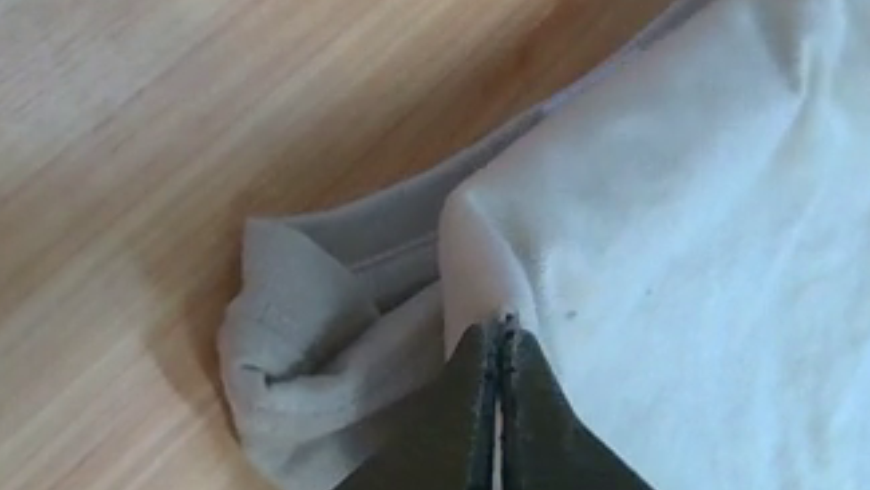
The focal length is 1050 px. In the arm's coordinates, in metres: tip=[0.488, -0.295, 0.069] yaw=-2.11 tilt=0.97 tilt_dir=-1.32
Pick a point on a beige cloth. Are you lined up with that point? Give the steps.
Beige cloth: at (335, 330)
Spot straight below the gripper: (311, 295)
Error right in the picture ≈ 0.005 m
Error up in the picture ≈ -0.008 m
Picture right, in the arm's axes = (cos(yaw), sin(yaw)) = (cos(-2.11), sin(-2.11)) = (-0.513, -0.858)
Picture up, in the arm's axes = (-sin(yaw), cos(yaw)) = (0.858, -0.513)
Move = error right × picture right + error up × picture up = 0.005 × (-0.513, -0.858) + (-0.008) × (0.858, -0.513) = (-0.009, 0.000) m
Target = tip + move = (0.488, -0.295) + (-0.009, 0.000) = (0.479, -0.295) m
Distance to move = √((-0.009)² + 0.000²) = 0.009 m
Lined up (within 0.02 m)? 0.009 < 0.02, so yes
